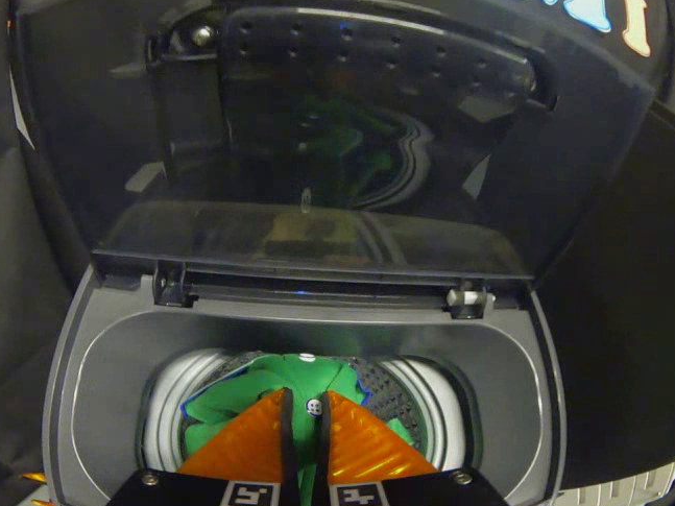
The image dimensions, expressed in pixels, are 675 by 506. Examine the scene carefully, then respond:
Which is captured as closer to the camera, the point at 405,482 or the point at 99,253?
the point at 405,482

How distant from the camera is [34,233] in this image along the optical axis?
407mm

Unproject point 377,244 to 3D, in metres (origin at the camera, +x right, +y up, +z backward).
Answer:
(0.025, 0.006, -0.212)

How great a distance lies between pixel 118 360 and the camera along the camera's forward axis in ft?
0.629

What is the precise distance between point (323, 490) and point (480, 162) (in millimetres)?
188

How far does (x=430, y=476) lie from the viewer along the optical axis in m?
0.069

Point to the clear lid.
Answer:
(327,114)

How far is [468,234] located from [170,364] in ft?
0.797

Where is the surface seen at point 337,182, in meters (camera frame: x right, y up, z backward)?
(0.000, 0.044, -0.181)

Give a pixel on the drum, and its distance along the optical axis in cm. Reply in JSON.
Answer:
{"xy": [437, 410], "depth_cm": 24.7}

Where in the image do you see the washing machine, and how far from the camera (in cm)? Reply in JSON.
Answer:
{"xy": [87, 404], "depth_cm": 15.1}

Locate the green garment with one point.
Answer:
(240,393)

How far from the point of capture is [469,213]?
0.661 feet

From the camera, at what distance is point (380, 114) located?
152 mm

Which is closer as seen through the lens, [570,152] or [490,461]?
[570,152]

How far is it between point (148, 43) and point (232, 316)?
18.4 cm

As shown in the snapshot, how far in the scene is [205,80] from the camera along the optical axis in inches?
5.10

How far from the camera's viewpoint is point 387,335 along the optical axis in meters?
0.232

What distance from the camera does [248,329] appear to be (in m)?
0.217

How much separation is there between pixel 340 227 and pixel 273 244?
4.3cm

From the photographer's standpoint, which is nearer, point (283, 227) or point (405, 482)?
point (405, 482)
